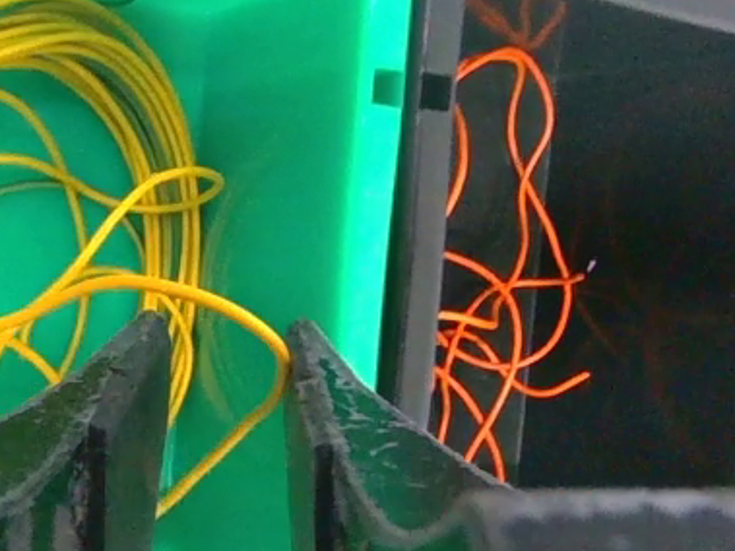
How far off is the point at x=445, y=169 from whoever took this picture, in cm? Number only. 16.3
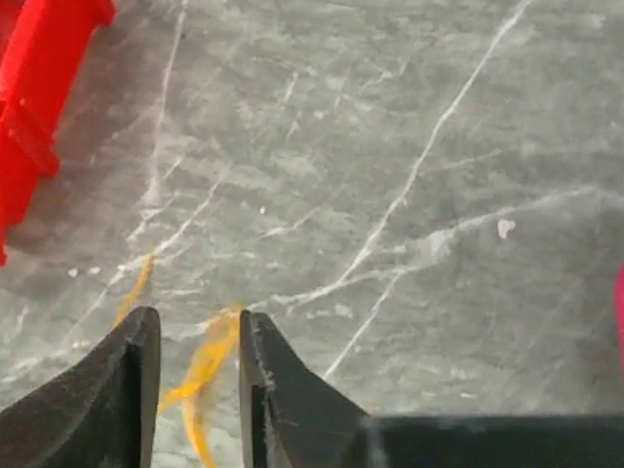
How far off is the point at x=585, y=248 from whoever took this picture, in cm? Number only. 34.5
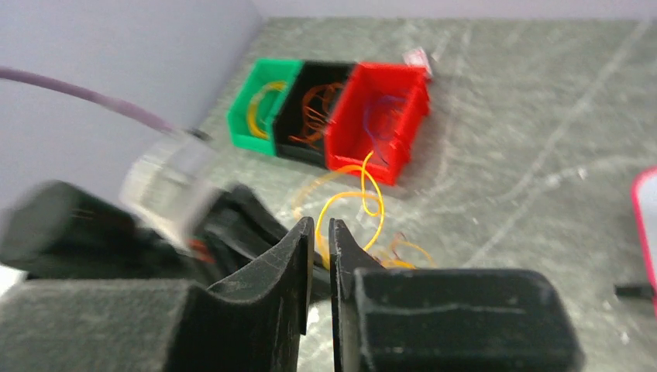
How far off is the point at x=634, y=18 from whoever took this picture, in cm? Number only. 47.1
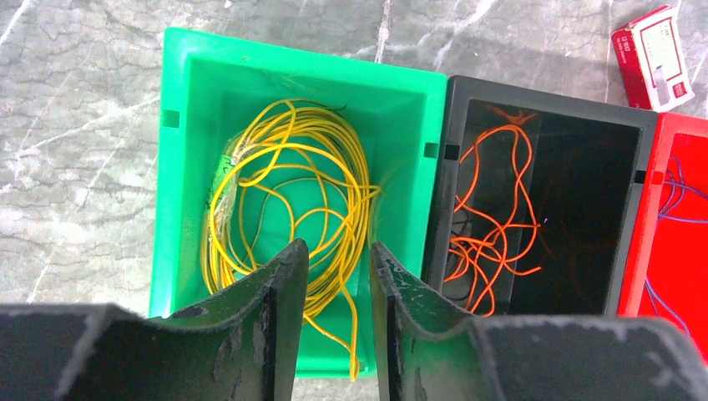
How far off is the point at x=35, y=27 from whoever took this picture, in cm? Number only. 19.7
